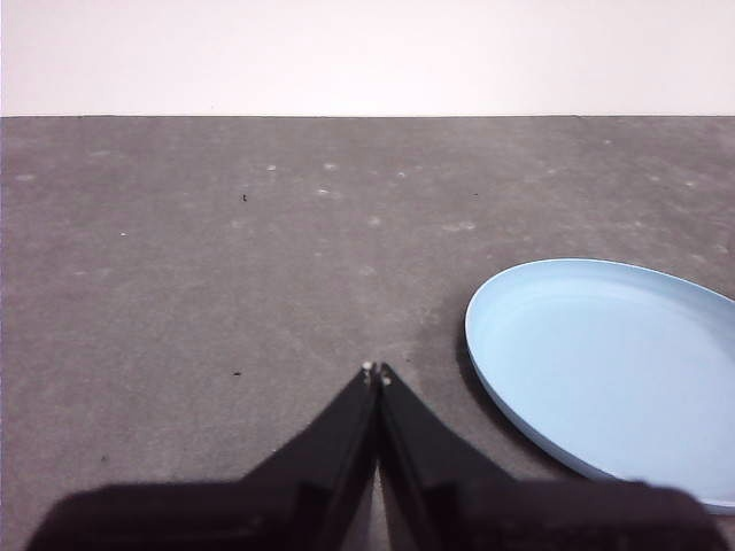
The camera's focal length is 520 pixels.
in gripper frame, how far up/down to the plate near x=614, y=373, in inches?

down: 3.7 inches

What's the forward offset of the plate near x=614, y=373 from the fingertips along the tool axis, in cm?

~15.9 centimetres

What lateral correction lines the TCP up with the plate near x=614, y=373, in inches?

right: 5.6 inches

